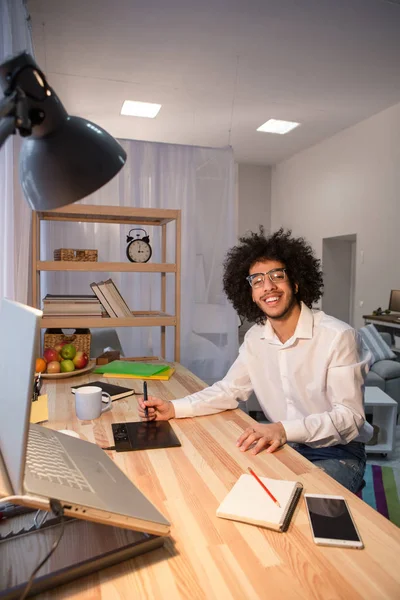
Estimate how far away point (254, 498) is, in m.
0.823
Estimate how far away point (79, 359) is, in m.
1.968
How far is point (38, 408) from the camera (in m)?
1.387
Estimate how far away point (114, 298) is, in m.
2.305
